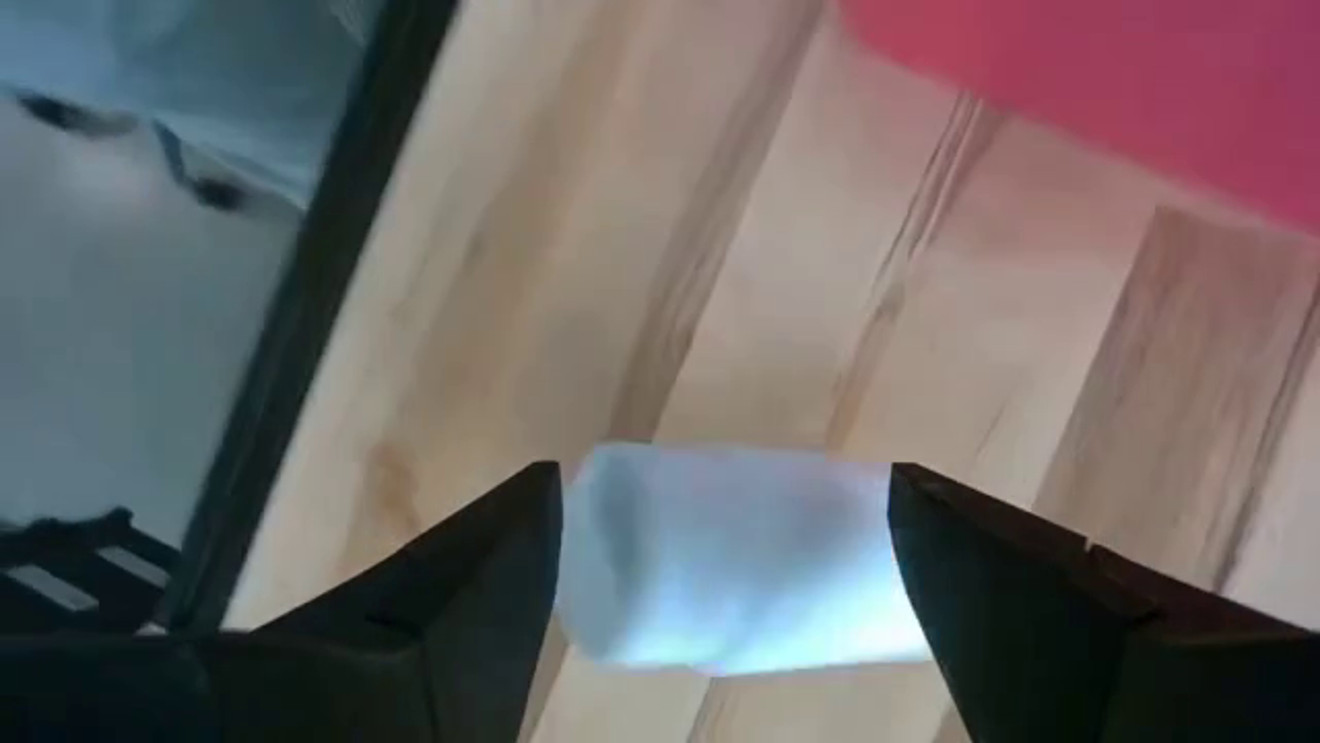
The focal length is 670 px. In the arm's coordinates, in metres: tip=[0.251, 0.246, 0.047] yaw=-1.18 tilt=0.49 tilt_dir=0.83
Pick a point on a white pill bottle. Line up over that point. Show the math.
White pill bottle: pixel (722, 562)
Where the gripper would land: (757, 471)
Error right in the image ≈ -0.006 m
Error up in the image ≈ -0.016 m
Image right, in the arm's axes = (cos(yaw), sin(yaw)) = (cos(-1.18), sin(-1.18)) = (0.381, -0.925)
Image up, in the arm's axes = (-sin(yaw), cos(yaw)) = (0.925, 0.381)
Move = error right * image right + error up * image up = -0.006 * (0.381, -0.925) + (-0.016) * (0.925, 0.381) = (-0.017, -0.001) m
Target = tip + move = (0.251, 0.246) + (-0.017, -0.001) = (0.234, 0.245) m
Distance to move = sqrt((-0.017)^2 + (-0.001)^2) = 0.017 m
Lined up to begin with (within 0.02 m)? 0.017 < 0.02, so yes
